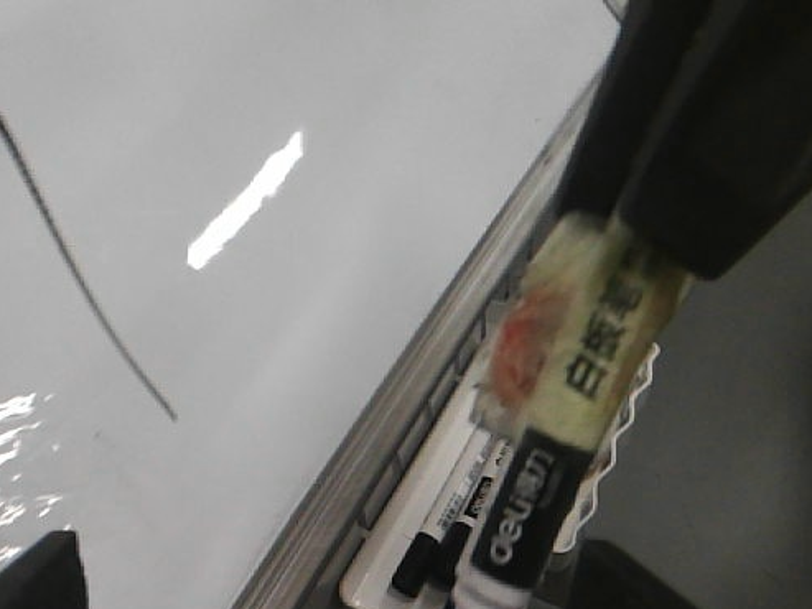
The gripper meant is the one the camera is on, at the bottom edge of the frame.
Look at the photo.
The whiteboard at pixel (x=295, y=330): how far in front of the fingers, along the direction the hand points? 16.5 centimetres
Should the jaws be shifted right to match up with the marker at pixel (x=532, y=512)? Yes
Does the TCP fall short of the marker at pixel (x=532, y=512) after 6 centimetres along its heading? No
